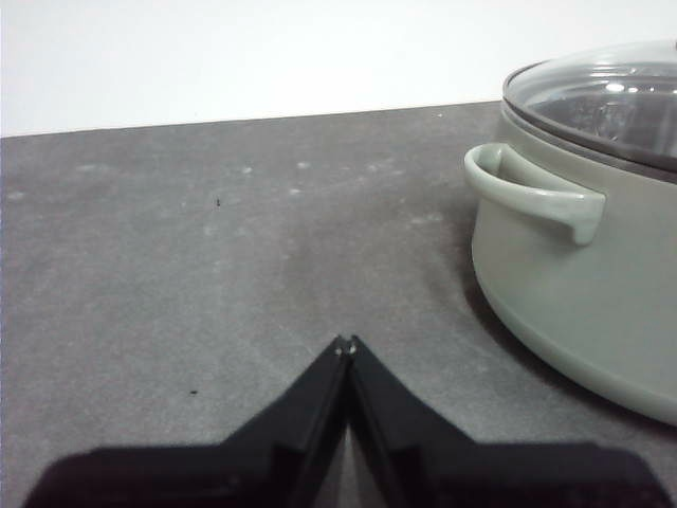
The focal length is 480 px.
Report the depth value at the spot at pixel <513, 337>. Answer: 12.1 inches.
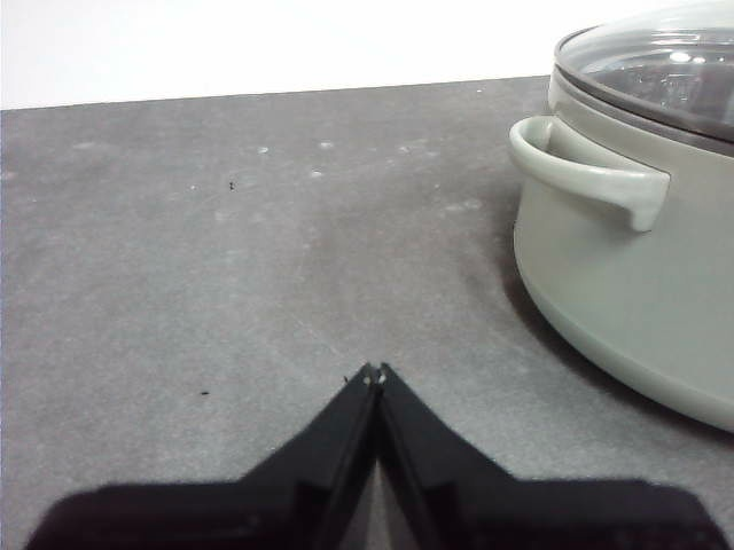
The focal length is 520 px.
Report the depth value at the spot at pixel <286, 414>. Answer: 10.1 inches.
